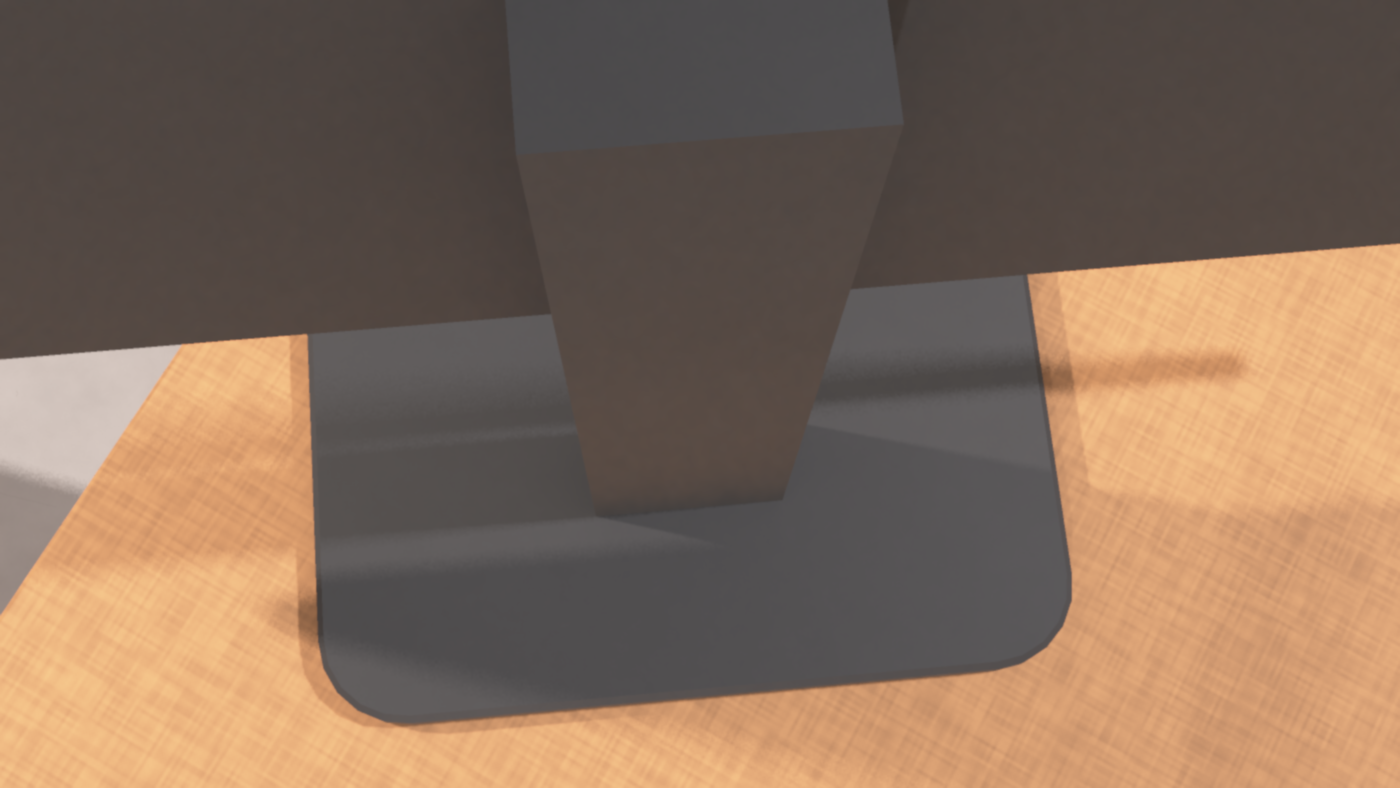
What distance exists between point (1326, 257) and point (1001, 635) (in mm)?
163

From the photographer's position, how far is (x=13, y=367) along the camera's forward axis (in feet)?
4.568

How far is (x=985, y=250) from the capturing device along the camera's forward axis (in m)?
0.382

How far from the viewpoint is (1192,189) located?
35.7 cm

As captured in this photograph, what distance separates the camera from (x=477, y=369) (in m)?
0.512

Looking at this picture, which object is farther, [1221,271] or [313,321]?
[1221,271]

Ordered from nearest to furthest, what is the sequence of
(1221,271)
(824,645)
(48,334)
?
1. (48,334)
2. (824,645)
3. (1221,271)

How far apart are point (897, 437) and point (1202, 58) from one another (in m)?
0.228

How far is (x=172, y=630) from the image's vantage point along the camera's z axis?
0.500 metres

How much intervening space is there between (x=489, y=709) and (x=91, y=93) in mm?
260

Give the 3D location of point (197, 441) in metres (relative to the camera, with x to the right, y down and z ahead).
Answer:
(-0.151, 0.014, 0.515)

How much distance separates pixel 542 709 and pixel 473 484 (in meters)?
0.069

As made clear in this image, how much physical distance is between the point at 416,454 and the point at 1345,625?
280 mm

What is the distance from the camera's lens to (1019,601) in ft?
1.630

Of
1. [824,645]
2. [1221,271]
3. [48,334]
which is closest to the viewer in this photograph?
[48,334]

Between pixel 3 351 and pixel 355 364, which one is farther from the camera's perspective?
pixel 355 364

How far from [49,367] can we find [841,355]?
1.048 m

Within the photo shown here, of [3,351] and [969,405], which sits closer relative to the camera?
[3,351]

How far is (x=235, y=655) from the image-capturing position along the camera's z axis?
1.637ft

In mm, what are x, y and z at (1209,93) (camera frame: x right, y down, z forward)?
(92, -54, 309)

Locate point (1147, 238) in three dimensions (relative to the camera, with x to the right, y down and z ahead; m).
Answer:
(0.101, -0.035, 0.385)

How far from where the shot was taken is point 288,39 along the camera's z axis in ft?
0.843

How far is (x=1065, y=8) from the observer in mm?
271
